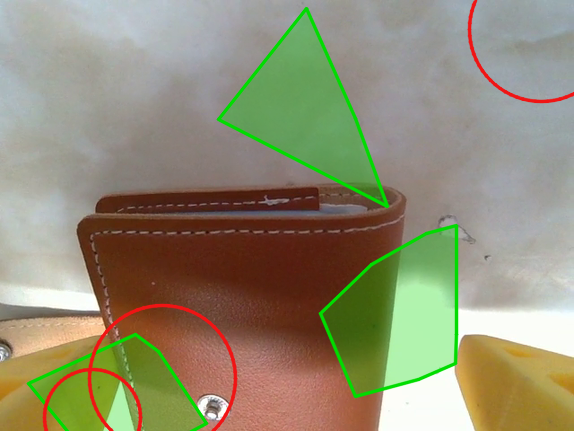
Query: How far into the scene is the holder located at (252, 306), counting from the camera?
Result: 77 mm
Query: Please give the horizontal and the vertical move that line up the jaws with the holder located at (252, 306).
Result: left: 8 mm; up: 22 mm
